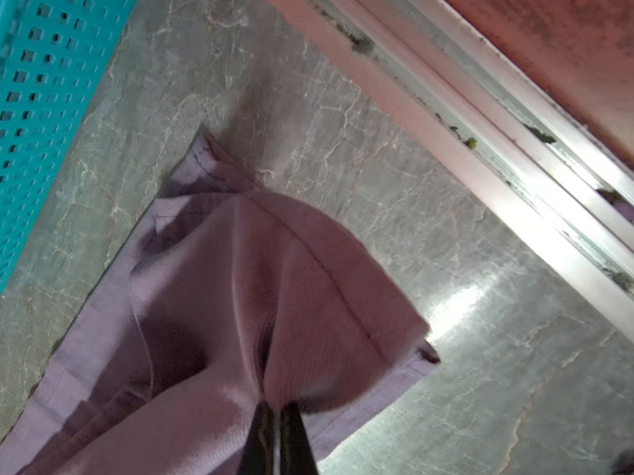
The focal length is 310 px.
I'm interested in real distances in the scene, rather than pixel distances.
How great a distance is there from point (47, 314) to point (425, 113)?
0.346 metres

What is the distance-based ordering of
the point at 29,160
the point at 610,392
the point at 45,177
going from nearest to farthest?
the point at 29,160, the point at 45,177, the point at 610,392

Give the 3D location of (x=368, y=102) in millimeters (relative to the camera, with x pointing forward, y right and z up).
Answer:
(197, 30, 76)

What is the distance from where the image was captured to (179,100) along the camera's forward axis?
0.667ft

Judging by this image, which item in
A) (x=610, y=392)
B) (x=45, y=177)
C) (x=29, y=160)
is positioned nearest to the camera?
(x=29, y=160)

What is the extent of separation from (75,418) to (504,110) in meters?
0.440

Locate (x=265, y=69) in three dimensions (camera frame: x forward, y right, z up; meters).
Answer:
(0.197, -0.034, 0.099)

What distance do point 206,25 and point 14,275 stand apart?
0.859 feet

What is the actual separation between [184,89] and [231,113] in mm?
37

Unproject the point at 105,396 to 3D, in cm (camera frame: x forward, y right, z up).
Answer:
(25.9, -19.8, -13.9)

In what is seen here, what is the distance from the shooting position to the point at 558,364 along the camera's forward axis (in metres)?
0.223

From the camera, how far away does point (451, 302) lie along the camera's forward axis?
22.0cm

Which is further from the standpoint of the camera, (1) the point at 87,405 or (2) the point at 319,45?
(1) the point at 87,405

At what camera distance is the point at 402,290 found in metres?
0.220

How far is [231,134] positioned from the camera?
20.6 cm

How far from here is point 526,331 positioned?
0.220 metres

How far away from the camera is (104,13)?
6.61 inches

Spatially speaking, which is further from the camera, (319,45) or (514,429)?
(514,429)

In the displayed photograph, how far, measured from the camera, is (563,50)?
19.7 centimetres

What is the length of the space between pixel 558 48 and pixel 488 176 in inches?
2.74

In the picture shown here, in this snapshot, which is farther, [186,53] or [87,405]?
[87,405]

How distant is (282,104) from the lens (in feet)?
0.657

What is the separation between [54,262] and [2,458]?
0.820 ft
